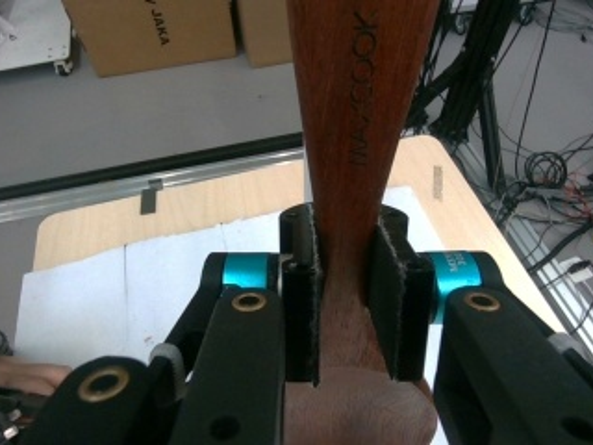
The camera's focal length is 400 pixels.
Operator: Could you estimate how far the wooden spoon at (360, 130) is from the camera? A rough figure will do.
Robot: 7 cm
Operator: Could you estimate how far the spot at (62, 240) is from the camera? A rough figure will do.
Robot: 53 cm
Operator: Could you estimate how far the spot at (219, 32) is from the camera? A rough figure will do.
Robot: 169 cm
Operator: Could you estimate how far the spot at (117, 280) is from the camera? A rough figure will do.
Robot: 48 cm
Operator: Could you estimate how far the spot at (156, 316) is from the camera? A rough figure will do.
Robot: 45 cm
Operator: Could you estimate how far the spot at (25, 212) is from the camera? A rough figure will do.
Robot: 134 cm
